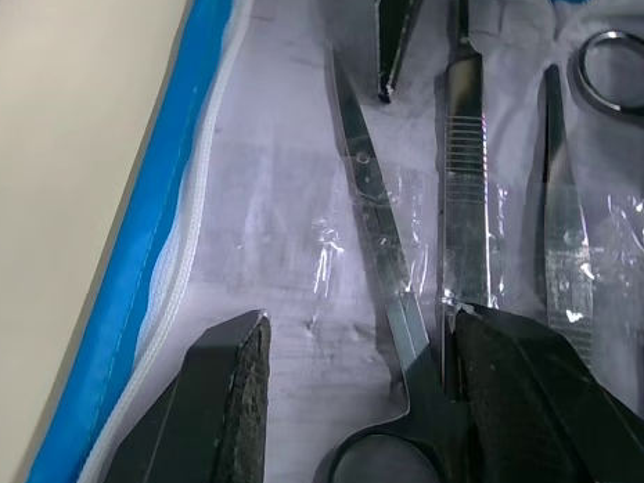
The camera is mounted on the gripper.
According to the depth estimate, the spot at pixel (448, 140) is 4.9in from the camera.
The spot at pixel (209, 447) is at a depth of 2.3in.
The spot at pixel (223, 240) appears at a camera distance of 4.4in.
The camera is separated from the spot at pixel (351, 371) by 4.0in.
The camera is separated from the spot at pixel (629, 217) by 4.7in.
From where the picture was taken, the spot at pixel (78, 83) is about 5.4in away.
